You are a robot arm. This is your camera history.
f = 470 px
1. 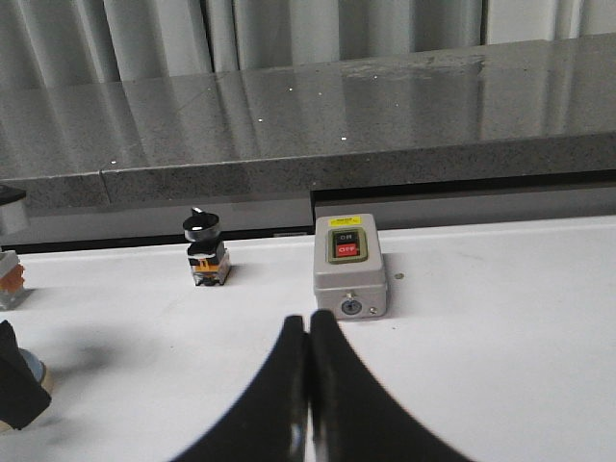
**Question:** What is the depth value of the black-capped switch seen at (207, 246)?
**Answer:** In camera coordinates, the black-capped switch seen at (207, 246) has a depth of 446 millimeters.

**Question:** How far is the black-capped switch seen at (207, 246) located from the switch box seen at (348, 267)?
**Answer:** The Euclidean distance from the black-capped switch seen at (207, 246) to the switch box seen at (348, 267) measures 145 millimeters.

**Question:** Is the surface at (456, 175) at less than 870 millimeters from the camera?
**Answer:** yes

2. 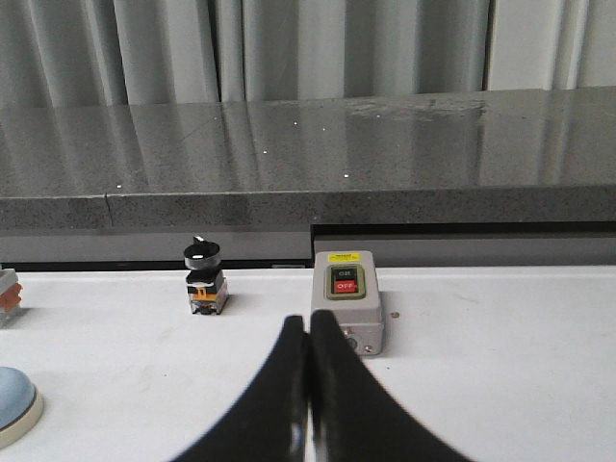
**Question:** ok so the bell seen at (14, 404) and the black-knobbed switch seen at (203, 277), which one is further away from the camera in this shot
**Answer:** Of the pair the bell seen at (14, 404) and the black-knobbed switch seen at (203, 277), the one farther out is the black-knobbed switch.

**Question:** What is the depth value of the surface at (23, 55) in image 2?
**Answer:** The camera is separated from the surface at (23, 55) in image 2 by 1110 millimeters.

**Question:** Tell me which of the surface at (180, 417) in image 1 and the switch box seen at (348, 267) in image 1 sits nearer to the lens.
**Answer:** The nearer to the camera, of the surface at (180, 417) in image 1 and the switch box seen at (348, 267) in image 1, is the surface at (180, 417) in image 1.

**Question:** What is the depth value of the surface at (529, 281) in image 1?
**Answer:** The camera sees the surface at (529, 281) in image 1 at a depth of 417 millimeters.

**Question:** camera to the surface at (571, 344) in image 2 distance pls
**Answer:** Seen from the camera, the surface at (571, 344) in image 2 lies at a depth of 399 millimeters.

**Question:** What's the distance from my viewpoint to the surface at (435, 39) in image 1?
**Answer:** The surface at (435, 39) in image 1 has a depth from the camera of 1032 millimeters.

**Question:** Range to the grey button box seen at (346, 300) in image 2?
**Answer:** Seen from the camera, the grey button box seen at (346, 300) in image 2 lies at a depth of 388 millimeters.

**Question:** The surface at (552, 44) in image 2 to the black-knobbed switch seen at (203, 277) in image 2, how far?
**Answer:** Between the surface at (552, 44) in image 2 and the black-knobbed switch seen at (203, 277) in image 2, the distance is 887 millimeters.

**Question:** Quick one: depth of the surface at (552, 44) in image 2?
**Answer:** The distance from the camera to the surface at (552, 44) in image 2 is 964 millimeters.

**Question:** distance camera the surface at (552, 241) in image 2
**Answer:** The surface at (552, 241) in image 2 is at a depth of 508 millimeters.

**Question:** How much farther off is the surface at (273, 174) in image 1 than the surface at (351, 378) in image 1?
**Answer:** From the viewpoint, the surface at (273, 174) in image 1 is farther than the surface at (351, 378) in image 1 by approximately 415 millimeters.

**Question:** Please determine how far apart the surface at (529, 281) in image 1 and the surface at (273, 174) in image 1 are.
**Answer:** The surface at (529, 281) in image 1 and the surface at (273, 174) in image 1 are 263 millimeters apart.

